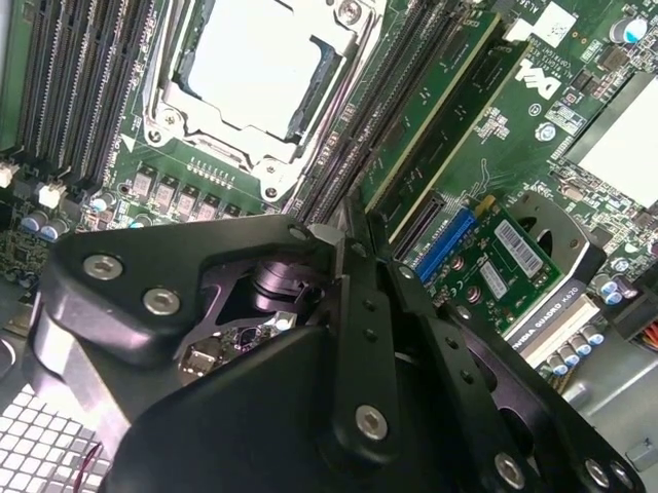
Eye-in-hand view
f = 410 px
Which is more close to camera, the spot at pixel [323, 250] or the CPU socket @ [257, 67]? Answer in a sentence.
Between the spot at pixel [323, 250] and the CPU socket @ [257, 67], the one more in the foreground is the spot at pixel [323, 250].
Which is more close to camera, the spot at pixel [265, 59] or the spot at pixel [198, 205]? Answer in a sentence.
Between the spot at pixel [265, 59] and the spot at pixel [198, 205], the one more in the foreground is the spot at pixel [265, 59].
Which is more close to camera, the spot at pixel [416, 435] or the spot at pixel [587, 19]? Answer in a sentence.
Between the spot at pixel [416, 435] and the spot at pixel [587, 19], the one more in the foreground is the spot at pixel [416, 435].
Which is more close to camera, the spot at pixel [514, 407] or the spot at pixel [620, 169]? Answer in a sentence.
Between the spot at pixel [514, 407] and the spot at pixel [620, 169], the one more in the foreground is the spot at pixel [514, 407].
